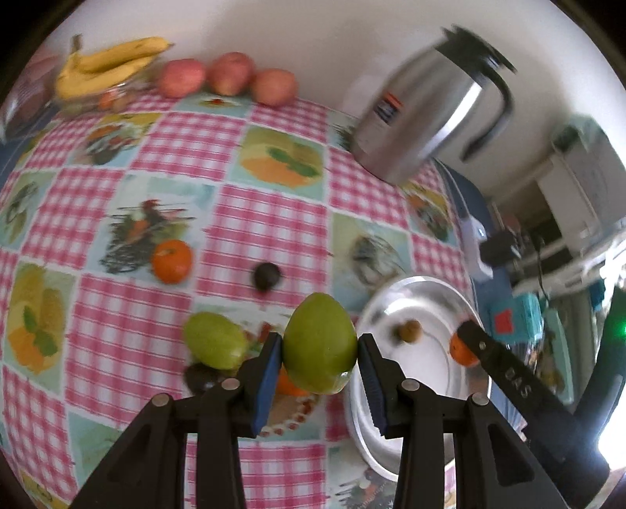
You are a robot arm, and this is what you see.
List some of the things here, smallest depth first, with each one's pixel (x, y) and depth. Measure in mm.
- dark round fruit: [198, 378], 146 mm
- dark round fruit: [266, 275], 197 mm
- small brown fruit: [411, 331], 234 mm
- red apple: [272, 87], 274 mm
- metal bowl: [439, 309], 278 mm
- white power strip: [473, 233], 356 mm

